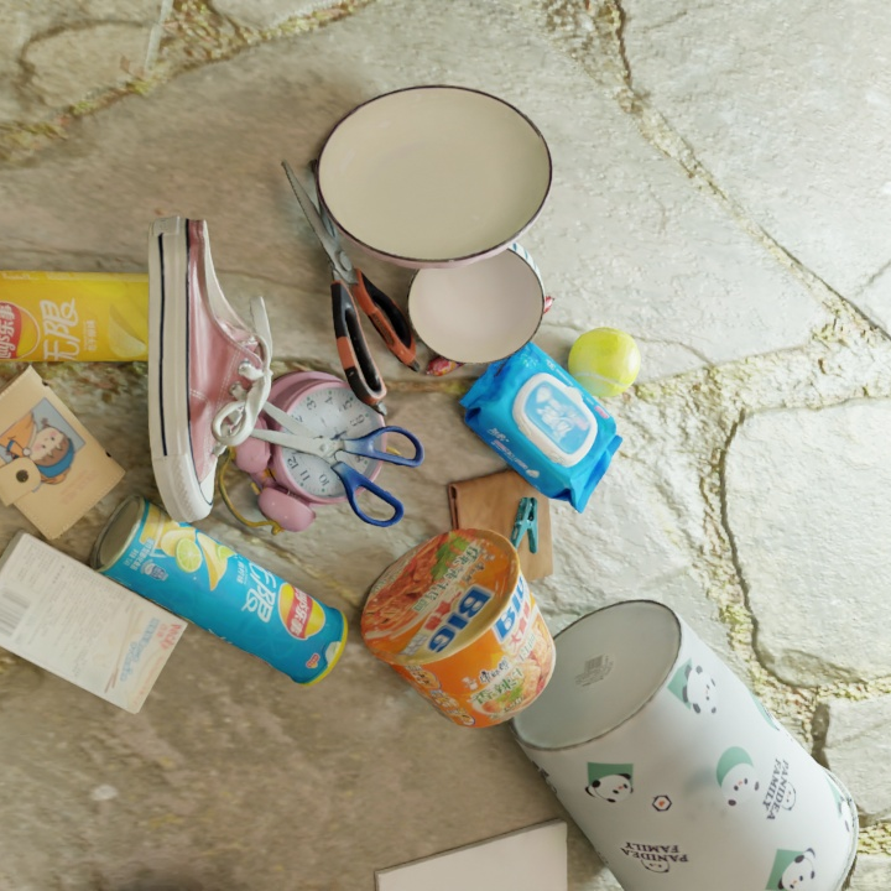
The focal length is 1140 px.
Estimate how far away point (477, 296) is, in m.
0.953
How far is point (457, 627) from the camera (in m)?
0.926
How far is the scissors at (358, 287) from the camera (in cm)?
94.5
